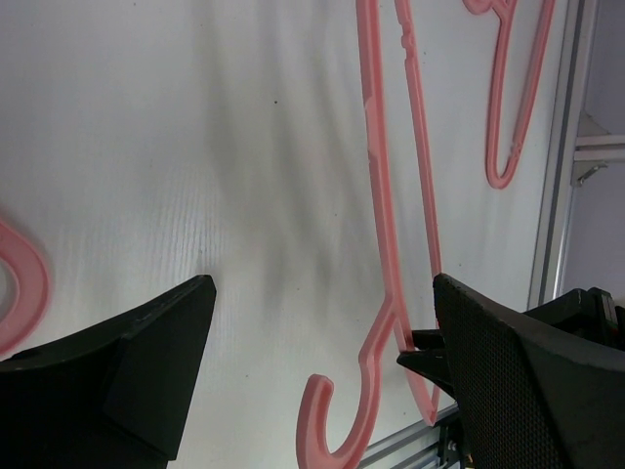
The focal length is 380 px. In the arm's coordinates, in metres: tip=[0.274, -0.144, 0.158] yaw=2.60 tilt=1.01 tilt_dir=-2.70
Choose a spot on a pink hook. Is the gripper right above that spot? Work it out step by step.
Pink hook: at (24, 263)
Going straight down, the gripper lands at: (183, 249)
Error right in the image ≈ -0.087 m
Error up in the image ≈ 0.001 m
Image right, in the arm's axes = (cos(yaw), sin(yaw)) = (cos(2.60), sin(2.60)) = (-0.857, 0.516)
Image up, in the arm's axes = (-sin(yaw), cos(yaw)) = (-0.516, -0.857)
Move = error right * image right + error up * image up = -0.087 * (-0.857, 0.516) + 0.001 * (-0.516, -0.857) = (0.074, -0.046) m
Target = tip + move = (0.274, -0.144) + (0.074, -0.046) = (0.348, -0.190) m
Distance to move = sqrt(0.074^2 + (-0.046)^2) = 0.087 m
Lined up (within 0.02 m)? 0.087 >= 0.02, so no
